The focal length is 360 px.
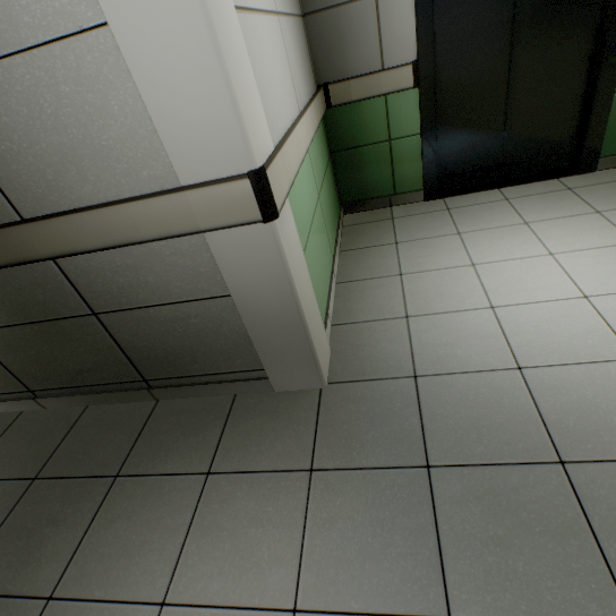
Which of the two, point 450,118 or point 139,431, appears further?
point 450,118

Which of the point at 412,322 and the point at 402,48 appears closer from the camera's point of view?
the point at 412,322

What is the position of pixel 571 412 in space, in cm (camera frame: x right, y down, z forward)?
(113, 45, 148)

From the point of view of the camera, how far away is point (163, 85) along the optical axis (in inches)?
46.4

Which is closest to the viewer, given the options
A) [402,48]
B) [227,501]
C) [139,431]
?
[227,501]

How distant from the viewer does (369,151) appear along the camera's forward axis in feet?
11.1

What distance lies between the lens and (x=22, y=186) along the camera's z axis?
1.48 m

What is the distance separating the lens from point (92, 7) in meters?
1.10

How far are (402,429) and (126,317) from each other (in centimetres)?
144

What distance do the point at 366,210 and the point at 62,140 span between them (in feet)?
9.21

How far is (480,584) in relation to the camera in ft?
3.61

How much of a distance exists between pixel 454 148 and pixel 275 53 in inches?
84.8

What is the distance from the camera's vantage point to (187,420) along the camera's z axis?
2.00 meters

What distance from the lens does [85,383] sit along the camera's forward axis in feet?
7.23

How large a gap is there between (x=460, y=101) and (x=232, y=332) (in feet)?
9.45

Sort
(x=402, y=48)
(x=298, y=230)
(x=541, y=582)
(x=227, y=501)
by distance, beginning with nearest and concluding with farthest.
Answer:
(x=541, y=582) < (x=227, y=501) < (x=298, y=230) < (x=402, y=48)

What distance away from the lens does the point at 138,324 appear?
6.08 ft

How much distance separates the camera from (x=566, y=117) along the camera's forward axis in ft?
10.2

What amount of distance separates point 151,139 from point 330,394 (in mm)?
1363

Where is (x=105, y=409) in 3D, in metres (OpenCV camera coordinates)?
(-1.23, 0.62, 2.24)

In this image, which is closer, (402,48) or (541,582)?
(541,582)

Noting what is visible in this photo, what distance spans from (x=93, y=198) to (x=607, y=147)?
12.9 feet

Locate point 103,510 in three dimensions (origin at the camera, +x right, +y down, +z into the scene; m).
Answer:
(-0.94, 0.94, 1.68)
